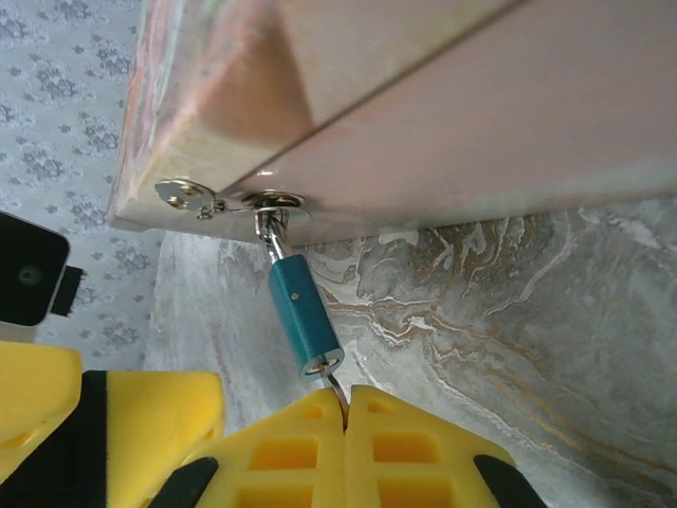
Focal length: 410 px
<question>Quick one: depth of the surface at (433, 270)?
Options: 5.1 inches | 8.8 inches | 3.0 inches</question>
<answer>5.1 inches</answer>
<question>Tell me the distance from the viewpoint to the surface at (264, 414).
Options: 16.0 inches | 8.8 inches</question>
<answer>8.8 inches</answer>
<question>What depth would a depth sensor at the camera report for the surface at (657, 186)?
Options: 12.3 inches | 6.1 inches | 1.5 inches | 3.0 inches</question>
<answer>3.0 inches</answer>
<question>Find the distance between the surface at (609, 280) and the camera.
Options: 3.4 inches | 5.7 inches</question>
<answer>3.4 inches</answer>
